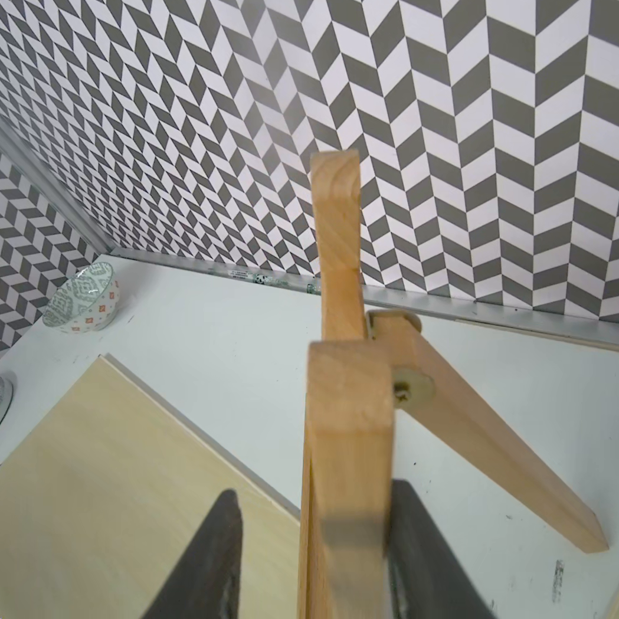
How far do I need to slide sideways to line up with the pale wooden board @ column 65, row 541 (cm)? left 19.8
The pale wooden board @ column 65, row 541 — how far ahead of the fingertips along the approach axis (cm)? 16.4
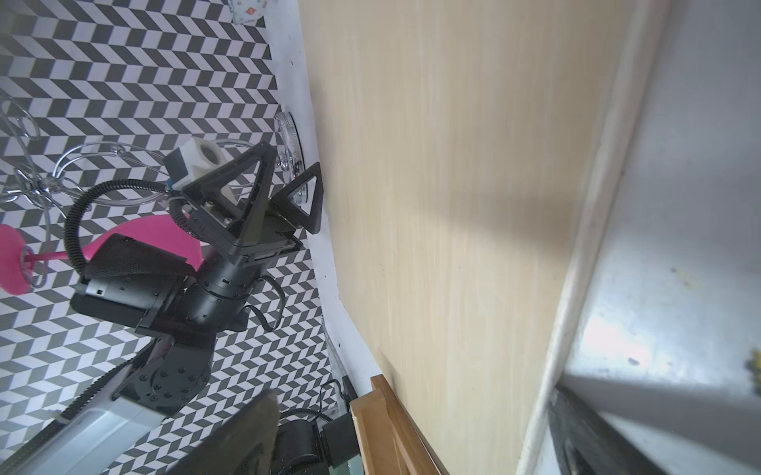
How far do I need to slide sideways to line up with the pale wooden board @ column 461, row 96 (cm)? right 2.7
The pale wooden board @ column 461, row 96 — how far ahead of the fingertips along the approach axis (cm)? 5.5
